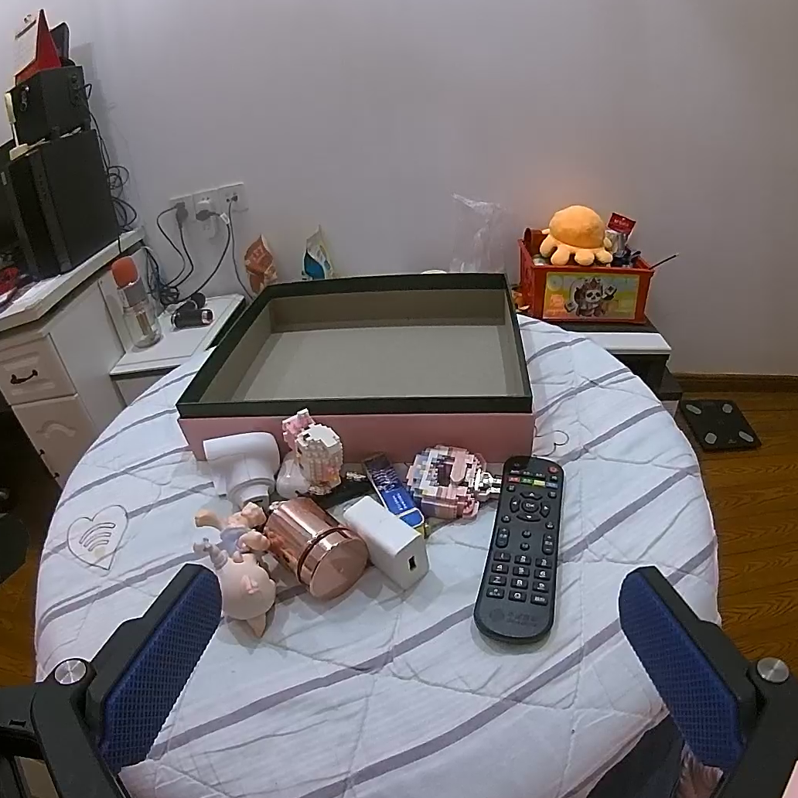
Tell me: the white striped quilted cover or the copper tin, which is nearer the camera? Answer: white striped quilted cover
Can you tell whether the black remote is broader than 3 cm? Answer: Yes
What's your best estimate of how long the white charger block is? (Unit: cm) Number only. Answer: 6.3
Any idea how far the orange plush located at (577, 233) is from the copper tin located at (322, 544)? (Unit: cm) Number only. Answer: 106.4
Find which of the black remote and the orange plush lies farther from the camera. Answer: orange plush
